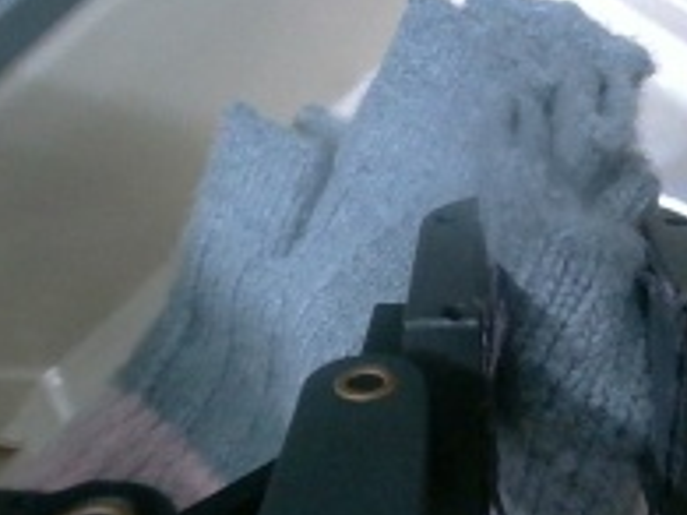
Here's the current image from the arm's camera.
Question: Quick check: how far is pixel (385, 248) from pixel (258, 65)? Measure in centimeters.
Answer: 11 cm

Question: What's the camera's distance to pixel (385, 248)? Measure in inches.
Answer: 5 in

